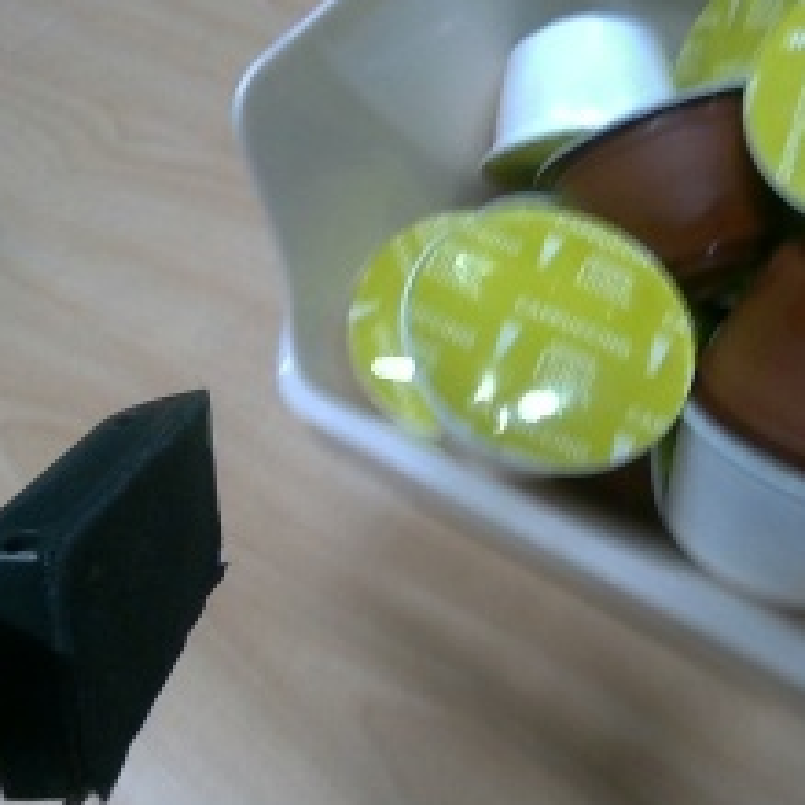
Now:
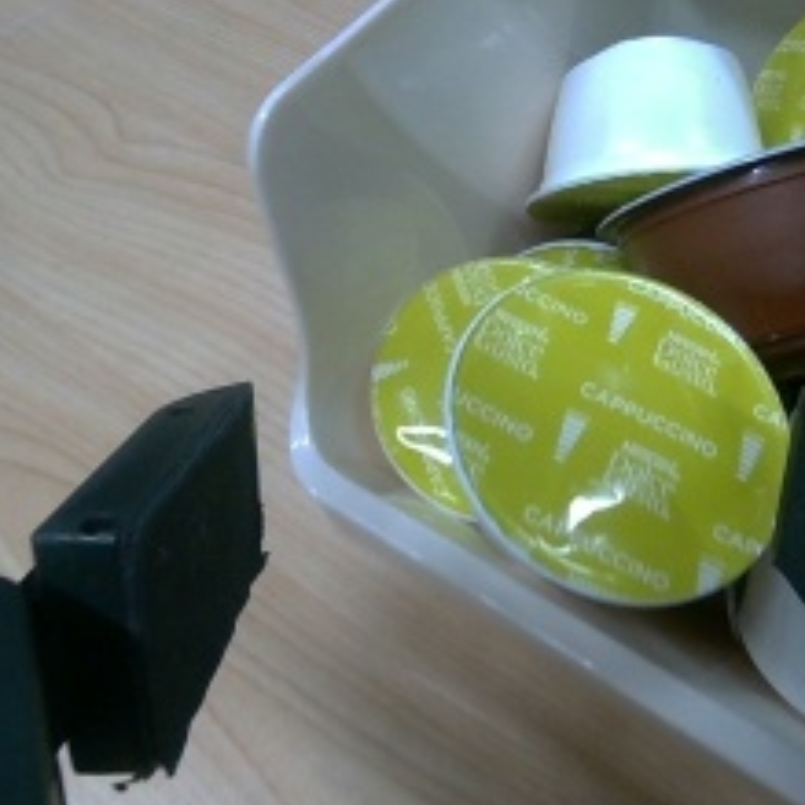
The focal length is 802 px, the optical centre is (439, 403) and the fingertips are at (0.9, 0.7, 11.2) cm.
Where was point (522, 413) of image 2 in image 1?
[465, 325]
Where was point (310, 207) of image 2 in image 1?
[291, 176]
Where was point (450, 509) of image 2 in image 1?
[417, 428]
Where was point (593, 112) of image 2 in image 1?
[531, 81]
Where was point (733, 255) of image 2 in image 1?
[643, 191]
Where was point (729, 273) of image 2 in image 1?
[641, 207]
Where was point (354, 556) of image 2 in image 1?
[341, 480]
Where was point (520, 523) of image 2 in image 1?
[462, 412]
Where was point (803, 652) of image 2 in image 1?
[712, 520]
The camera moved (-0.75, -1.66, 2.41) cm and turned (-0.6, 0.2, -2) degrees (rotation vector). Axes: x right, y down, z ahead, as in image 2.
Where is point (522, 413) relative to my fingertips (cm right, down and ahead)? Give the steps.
Same point in image 1: (465, 325)
Lens distortion: small
Corrected for the turn = (465, 325) rotated by (0.6, -0.2, 2) degrees = (465, 317)
Disparity in y = 317 - 413 = -96 px
Pixels from centre = 317 - 403 = -86 px
Depth = (focal length * move down - pixels from centre * move ahead) / disparity = (802 * (-1.66) - (-86) * 2.41) / (-96) = (-1331.32 - (-207.26)) / (-96) = -1124.06 / (-96) = 11.7 cm
Right of the camera = (x - centre x) * depth / focal length = (522 - 439) * 11.7 / 802 = 1.2 cm
Down from the camera = (y - centre y) * depth / focal length = (413 - 403) * 11.7 / 802 = 0.1 cm
From the fingertips = (right, down, depth) - fingertips = (1.2, 0.1, 11.7) - (0.9, 0.7, 11.2) = (0.3, -0.6, 0.5) cm
Between the fingers? maybe
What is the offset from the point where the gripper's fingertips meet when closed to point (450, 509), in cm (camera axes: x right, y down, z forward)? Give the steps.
Same point in image 1: (417, 428)
Lens distortion: small
Corrected for the turn = (417, 428) rotated by (0.6, -0.2, 2) degrees = (413, 419)
Disparity in y = 419 - 509 = -90 px
Pixels from centre = 419 - 403 = 16 px
Depth = (focal length * move down - pixels from centre * move ahead) / disparity = (802 * (-1.66) - 16 * 2.41) / (-90) = (-1331.32 - 38.56) / (-90) = -1369.88 / (-90) = 15.2 cm
Right of the camera = (x - centre x) * depth / focal length = (450 - 439) * 15.2 / 802 = 0.2 cm
Down from the camera = (y - centre y) * depth / focal length = (509 - 403) * 15.2 / 802 = 2.0 cm
From the fingertips = (right, down, depth) - fingertips = (0.2, 2.0, 15.2) - (0.9, 0.7, 11.2) = (-0.7, 1.3, 4.0) cm
Between the fingers? no
